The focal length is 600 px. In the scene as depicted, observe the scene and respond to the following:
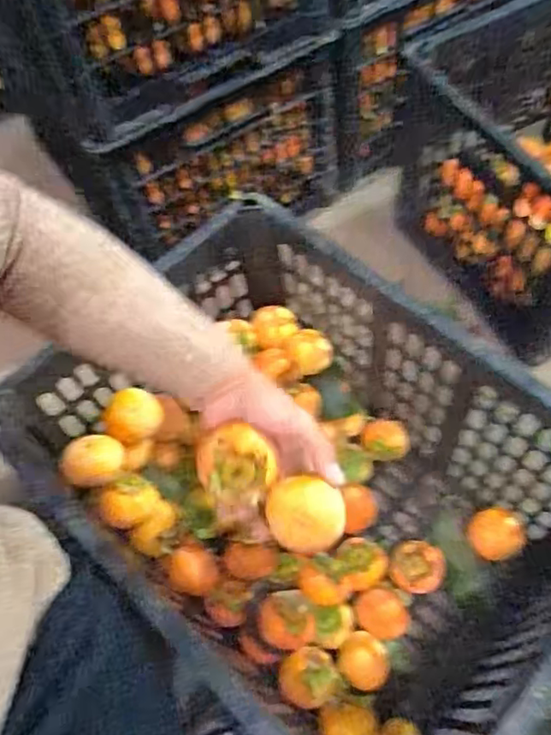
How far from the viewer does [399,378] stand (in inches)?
25.66

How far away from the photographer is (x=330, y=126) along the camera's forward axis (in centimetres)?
90.6

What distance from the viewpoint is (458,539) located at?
68.8cm

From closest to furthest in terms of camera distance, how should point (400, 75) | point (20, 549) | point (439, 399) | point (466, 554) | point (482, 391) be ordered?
point (20, 549), point (482, 391), point (439, 399), point (466, 554), point (400, 75)

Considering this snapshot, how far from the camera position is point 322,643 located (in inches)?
24.25

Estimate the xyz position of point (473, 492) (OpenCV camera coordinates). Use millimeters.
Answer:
(236, 149, 692)

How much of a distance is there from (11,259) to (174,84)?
1.449ft

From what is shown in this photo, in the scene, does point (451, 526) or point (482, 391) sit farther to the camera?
point (451, 526)

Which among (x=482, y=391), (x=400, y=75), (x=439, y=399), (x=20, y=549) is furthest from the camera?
(x=400, y=75)

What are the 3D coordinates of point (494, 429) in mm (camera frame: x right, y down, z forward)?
(217, 62, 578)

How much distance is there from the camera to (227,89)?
0.753 meters

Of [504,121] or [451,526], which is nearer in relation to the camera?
[451,526]

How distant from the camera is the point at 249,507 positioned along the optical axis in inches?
17.37

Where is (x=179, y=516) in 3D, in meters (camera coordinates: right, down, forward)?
(-0.102, 0.161, 0.654)

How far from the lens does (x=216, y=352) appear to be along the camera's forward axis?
0.438 m

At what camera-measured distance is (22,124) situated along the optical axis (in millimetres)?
680

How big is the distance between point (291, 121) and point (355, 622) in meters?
0.660

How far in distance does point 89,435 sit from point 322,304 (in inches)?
11.14

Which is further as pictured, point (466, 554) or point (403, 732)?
point (466, 554)

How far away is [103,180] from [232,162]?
0.620 ft

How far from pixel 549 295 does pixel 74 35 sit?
0.605 m

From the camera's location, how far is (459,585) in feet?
2.165

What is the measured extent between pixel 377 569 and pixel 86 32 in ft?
2.097
